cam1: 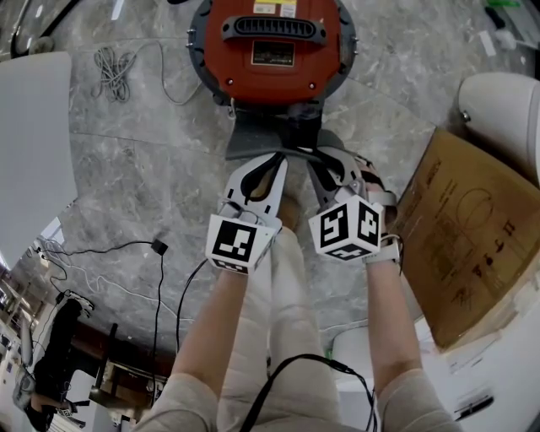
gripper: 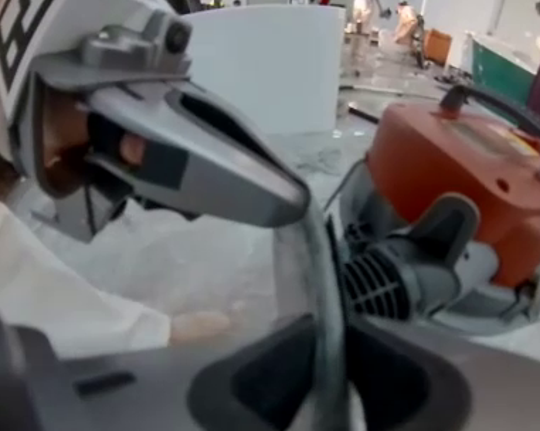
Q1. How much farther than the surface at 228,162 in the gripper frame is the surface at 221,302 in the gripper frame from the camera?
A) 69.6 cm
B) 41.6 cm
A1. B

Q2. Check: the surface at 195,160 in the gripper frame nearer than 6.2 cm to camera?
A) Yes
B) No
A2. B

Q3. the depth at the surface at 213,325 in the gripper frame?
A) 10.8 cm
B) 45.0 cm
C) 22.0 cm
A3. B

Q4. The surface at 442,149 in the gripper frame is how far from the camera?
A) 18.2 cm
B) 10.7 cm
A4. B

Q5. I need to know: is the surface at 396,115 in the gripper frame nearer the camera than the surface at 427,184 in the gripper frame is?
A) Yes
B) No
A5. B

